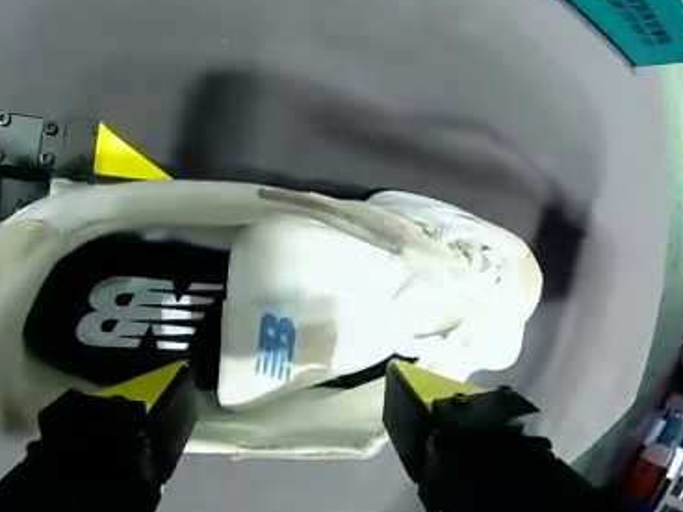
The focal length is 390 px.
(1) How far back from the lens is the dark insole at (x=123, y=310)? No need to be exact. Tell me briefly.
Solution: Somewhere near 132 mm.
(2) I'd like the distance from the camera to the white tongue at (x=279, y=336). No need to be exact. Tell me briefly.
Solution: 124 mm, roughly.
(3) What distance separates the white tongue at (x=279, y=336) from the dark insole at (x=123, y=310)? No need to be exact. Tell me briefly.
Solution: Somewhere around 63 mm.
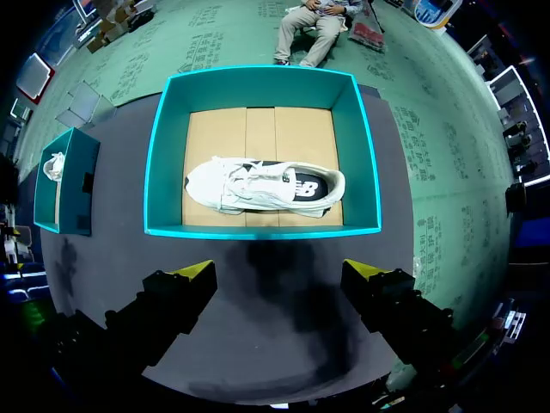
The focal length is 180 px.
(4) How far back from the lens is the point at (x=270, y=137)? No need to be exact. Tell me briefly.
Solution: Somewhere near 391 mm.
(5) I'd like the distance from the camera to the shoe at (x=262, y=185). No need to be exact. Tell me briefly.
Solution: 284 mm, roughly.
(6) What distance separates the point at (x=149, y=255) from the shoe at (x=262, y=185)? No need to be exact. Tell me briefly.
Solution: Somewhere around 334 mm.
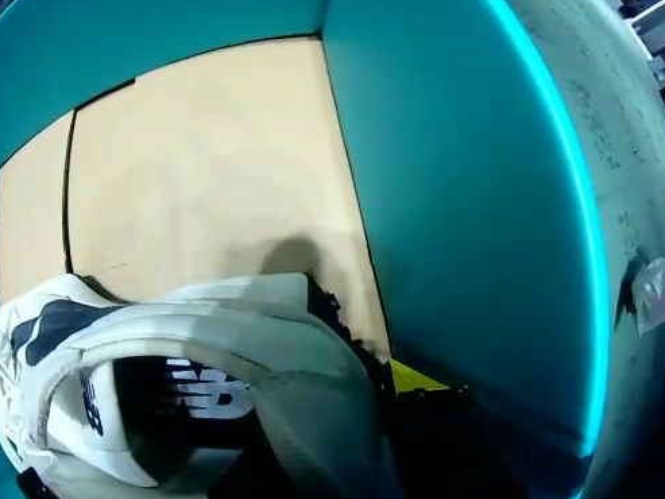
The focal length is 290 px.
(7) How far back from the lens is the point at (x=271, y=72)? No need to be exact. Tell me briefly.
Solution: Somewhere near 167 mm.
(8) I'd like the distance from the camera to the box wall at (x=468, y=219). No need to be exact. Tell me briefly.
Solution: 70 mm, roughly.
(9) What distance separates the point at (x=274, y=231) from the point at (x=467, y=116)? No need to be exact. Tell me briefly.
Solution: Somewhere around 122 mm.
